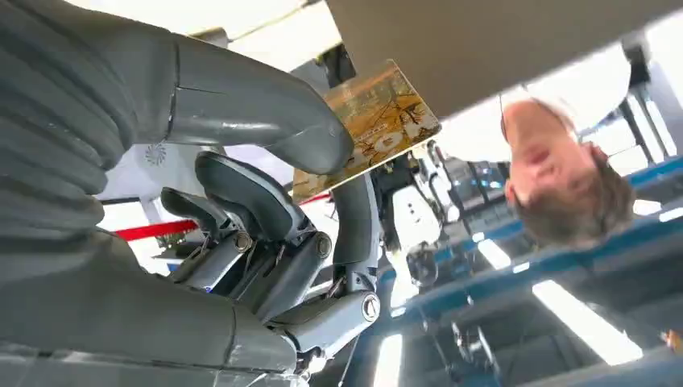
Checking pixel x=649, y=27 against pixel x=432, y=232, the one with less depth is pixel x=649, y=27.
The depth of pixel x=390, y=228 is 2.07 m.
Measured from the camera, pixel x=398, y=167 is 2.16 m away.
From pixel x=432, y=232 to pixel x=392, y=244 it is 0.24 m.
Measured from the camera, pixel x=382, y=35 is 0.36 m away.
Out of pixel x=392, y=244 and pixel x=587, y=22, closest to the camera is pixel x=587, y=22.
